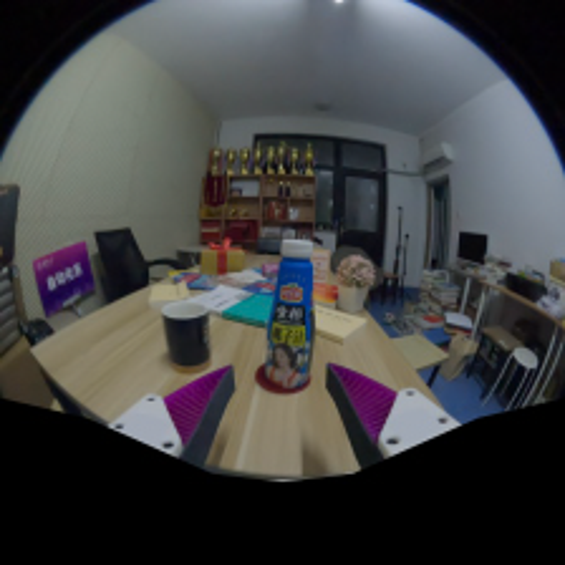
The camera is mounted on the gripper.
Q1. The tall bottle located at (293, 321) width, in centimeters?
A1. It's about 5.8 centimeters across.

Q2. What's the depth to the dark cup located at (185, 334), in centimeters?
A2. About 30.6 centimeters.

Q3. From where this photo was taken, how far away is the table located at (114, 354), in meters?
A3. Close to 0.315 meters.

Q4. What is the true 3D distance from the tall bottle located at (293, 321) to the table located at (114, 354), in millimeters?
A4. Close to 356 millimeters.

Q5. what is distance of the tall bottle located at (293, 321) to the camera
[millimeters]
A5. About 290 millimeters from the camera.

